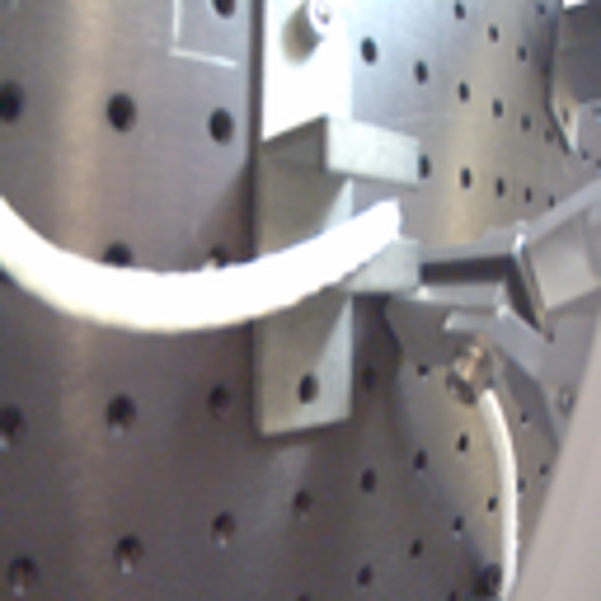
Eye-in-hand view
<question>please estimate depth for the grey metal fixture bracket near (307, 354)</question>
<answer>125 millimeters or so.</answer>
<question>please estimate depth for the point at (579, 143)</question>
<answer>241 millimeters or so.</answer>
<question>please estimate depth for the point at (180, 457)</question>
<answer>109 millimeters or so.</answer>
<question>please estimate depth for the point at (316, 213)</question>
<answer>125 millimeters or so.</answer>
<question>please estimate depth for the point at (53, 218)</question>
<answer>90 millimeters or so.</answer>
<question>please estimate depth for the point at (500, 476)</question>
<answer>178 millimeters or so.</answer>
